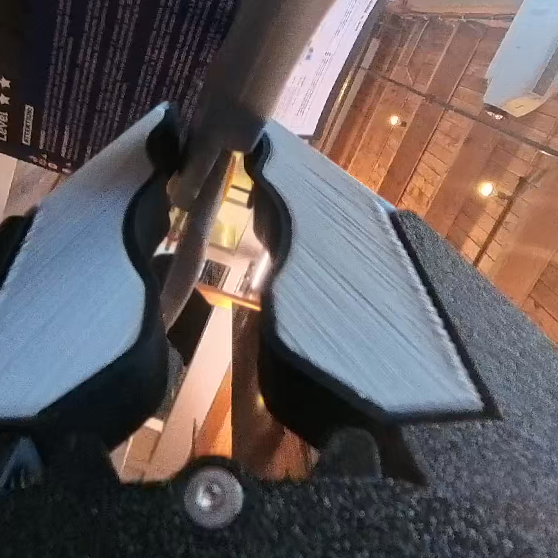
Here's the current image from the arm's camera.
What's the z-distance of the spot at (283, 497) from the camera? Reply in plain English.
Answer:
In camera coordinates, the spot at (283, 497) has a depth of 5.8 cm.
Can you tell how far the spot at (484, 396) is from the camera? Reply in plain English.
Answer:
The distance between the lens and the spot at (484, 396) is 7.4 cm.
Depth check: is the spot at (288, 95) in front of the spot at (145, 358) from the camera's point of view? (Y/N)
Answer:
N
Can you tell how far the spot at (315, 487) is from the camera? Reply in plain English.
Answer:
From the viewpoint of this photo, the spot at (315, 487) is 5.9 cm away.
Estimate, in the real 3D scene, the distance from the spot at (145, 358) to the spot at (484, 396). Reply in plain English.
Answer:
The estimated distance from the spot at (484, 396) to the spot at (145, 358) is 4.4 cm.
